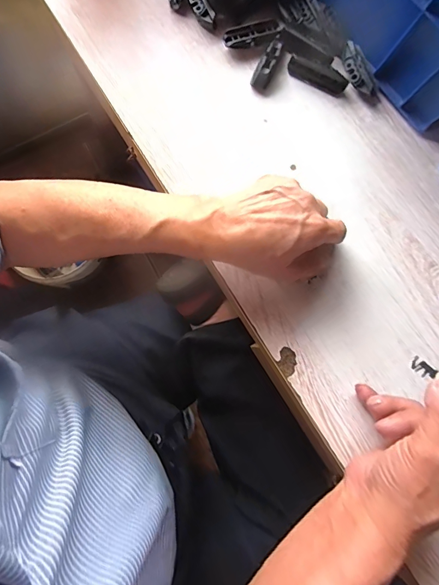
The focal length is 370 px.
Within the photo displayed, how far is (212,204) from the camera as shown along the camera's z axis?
0.333 m

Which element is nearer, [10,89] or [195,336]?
[195,336]

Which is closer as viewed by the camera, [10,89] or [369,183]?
[369,183]

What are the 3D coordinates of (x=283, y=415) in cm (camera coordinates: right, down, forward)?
(7.9, 15.9, 56.2)

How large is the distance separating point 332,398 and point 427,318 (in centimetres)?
12.9

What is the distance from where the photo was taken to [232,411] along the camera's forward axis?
22.92 inches

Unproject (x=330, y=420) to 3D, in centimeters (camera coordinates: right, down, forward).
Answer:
(9.9, 11.5, 40.0)

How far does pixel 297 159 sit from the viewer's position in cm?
42.4

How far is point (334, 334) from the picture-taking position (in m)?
0.414

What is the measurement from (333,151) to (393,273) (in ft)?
0.488

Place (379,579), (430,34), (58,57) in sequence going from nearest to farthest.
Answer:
(379,579), (430,34), (58,57)

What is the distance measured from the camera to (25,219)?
0.967 ft

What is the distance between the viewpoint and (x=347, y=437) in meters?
0.400

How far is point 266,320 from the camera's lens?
0.400 m

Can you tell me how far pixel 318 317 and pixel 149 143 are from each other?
0.862ft

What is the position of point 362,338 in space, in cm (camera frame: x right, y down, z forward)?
(13.9, 4.0, 41.7)

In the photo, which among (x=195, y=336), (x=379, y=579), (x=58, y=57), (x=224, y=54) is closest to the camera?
(x=379, y=579)

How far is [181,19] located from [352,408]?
1.582ft

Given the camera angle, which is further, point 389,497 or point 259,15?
point 259,15

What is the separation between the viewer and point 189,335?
55.3cm

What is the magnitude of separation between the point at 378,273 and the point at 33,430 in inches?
14.17

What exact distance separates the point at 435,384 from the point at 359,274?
12.4 centimetres

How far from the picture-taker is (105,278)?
114.8cm
